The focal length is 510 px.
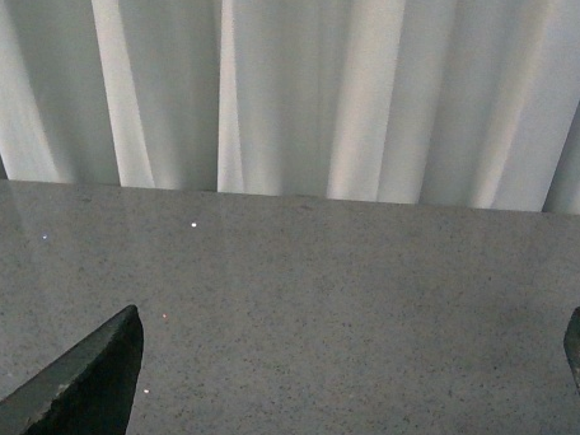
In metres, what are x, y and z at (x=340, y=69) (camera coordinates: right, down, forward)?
(0.061, -0.179, 0.612)

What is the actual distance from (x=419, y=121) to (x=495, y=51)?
0.382ft

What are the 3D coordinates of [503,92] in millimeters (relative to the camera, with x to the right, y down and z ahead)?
(256, -150, 601)

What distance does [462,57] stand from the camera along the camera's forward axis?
0.59 meters

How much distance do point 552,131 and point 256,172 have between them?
1.217 feet

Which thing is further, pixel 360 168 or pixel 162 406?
pixel 360 168

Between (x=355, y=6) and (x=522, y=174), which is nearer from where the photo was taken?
(x=355, y=6)

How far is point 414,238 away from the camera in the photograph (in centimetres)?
61.4

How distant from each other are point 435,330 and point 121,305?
0.30 metres

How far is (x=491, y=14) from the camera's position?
22.06 inches

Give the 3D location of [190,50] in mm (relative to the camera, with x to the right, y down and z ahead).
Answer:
(-120, -202, 616)

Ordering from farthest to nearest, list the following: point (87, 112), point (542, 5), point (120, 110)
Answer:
point (87, 112)
point (120, 110)
point (542, 5)

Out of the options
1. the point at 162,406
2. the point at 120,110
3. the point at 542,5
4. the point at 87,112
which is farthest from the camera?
the point at 87,112

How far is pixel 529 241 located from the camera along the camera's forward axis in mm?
613

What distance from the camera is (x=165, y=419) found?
39.1 cm

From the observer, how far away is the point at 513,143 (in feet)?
2.00

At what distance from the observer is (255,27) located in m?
0.55

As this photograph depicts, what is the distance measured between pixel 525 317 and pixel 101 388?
0.50 meters

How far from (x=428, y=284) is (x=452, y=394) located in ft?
0.48

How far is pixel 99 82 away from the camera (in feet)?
2.09

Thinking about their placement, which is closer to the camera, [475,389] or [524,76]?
[475,389]

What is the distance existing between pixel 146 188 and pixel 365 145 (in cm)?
30.3

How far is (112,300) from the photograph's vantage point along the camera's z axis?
0.50 meters
